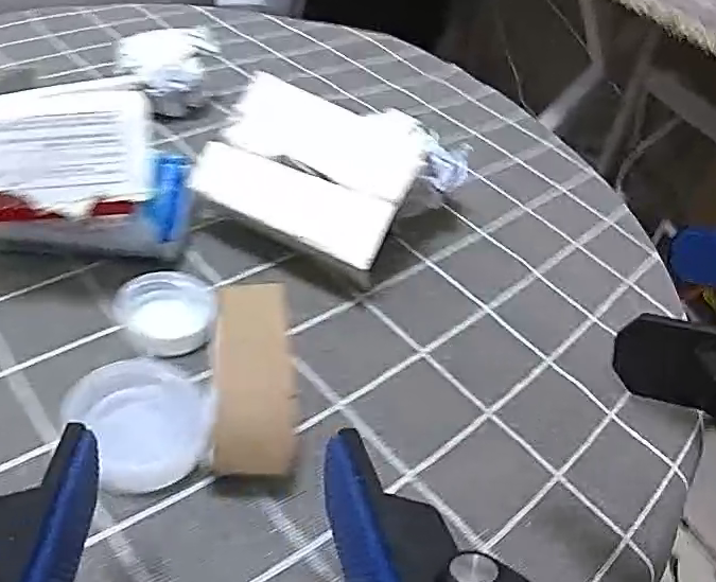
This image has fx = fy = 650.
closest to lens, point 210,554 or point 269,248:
point 210,554
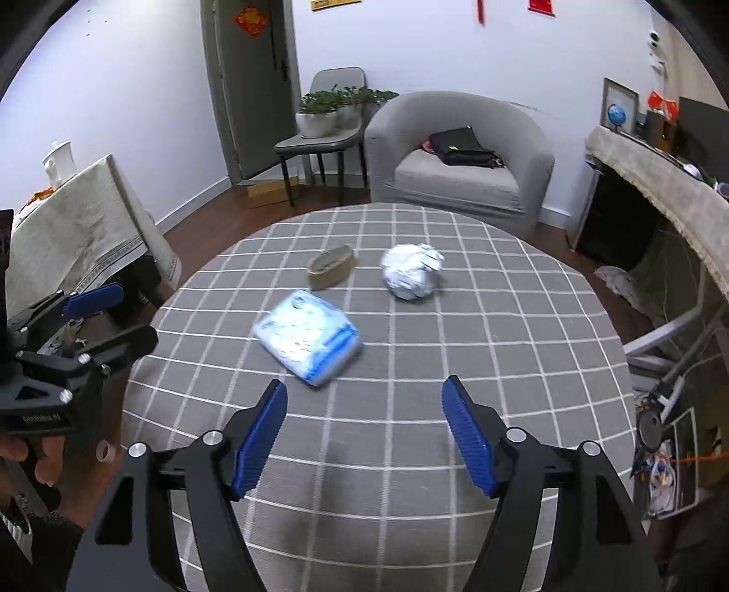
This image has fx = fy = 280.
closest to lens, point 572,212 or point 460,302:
point 460,302
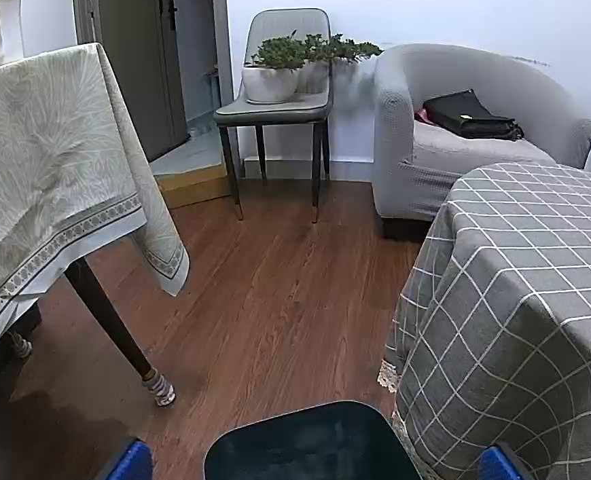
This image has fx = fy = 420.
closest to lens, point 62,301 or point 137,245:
point 137,245
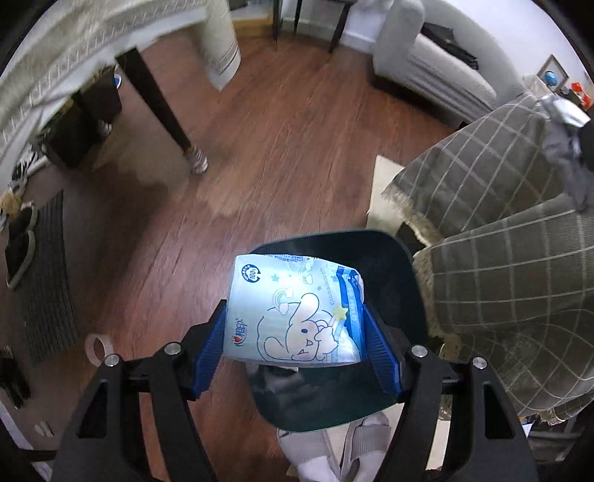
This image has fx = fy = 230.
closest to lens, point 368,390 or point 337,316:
point 337,316
